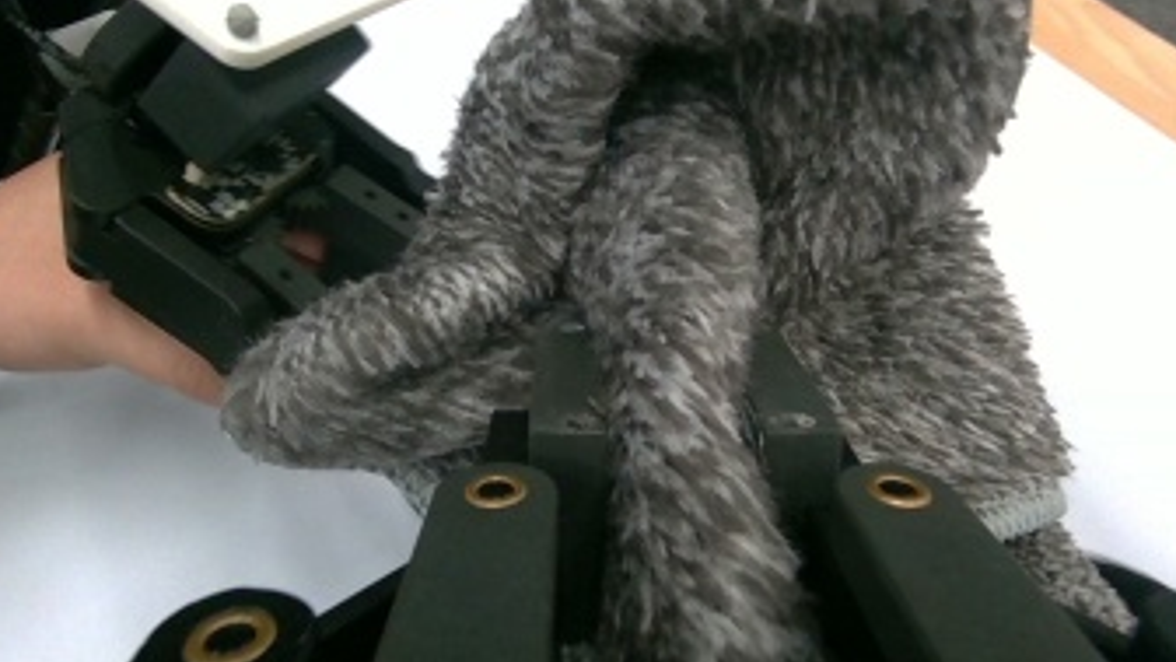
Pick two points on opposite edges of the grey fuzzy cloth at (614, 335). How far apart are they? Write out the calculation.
Real size: about 12.3 cm
Endpoints: (228, 392), (1000, 280)
Size in pixels = sqrt((1000 - 228)^2 + (392 - 280)^2) = 780 px
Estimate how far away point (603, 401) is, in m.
0.086
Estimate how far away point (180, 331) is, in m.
0.177
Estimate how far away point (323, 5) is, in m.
0.141
